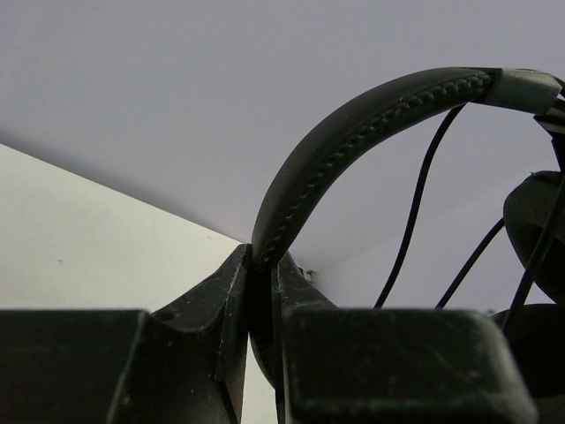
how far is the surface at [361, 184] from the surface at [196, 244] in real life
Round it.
36 cm

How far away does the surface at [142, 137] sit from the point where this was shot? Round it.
56 cm

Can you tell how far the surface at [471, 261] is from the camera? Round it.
73 cm

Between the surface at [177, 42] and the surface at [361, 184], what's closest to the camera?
the surface at [177, 42]

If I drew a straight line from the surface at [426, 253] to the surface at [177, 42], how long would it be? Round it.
69 cm

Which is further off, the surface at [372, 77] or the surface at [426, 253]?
the surface at [426, 253]

